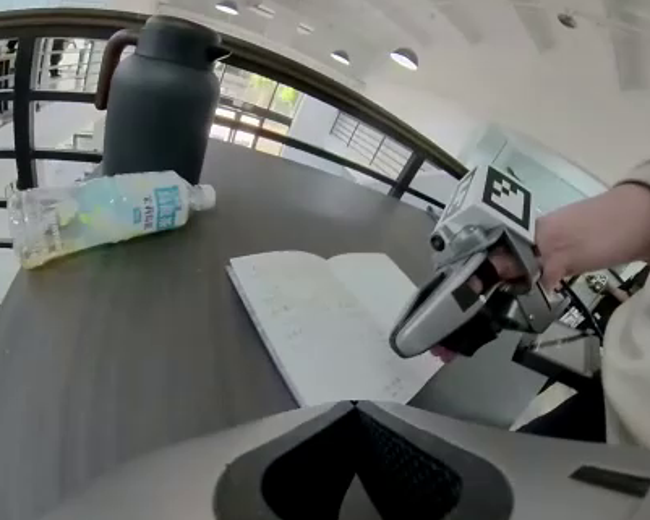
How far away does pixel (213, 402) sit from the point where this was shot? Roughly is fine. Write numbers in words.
one hundred fifty-two millimetres
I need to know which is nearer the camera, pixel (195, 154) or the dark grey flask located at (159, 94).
the dark grey flask located at (159, 94)
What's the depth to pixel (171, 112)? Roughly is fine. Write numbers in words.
two hundred nineteen millimetres
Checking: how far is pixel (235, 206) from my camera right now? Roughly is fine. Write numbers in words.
three hundred seventy-six millimetres
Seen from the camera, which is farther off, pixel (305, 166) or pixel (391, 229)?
pixel (305, 166)
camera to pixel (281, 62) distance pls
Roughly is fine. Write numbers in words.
five hundred eighty-four millimetres
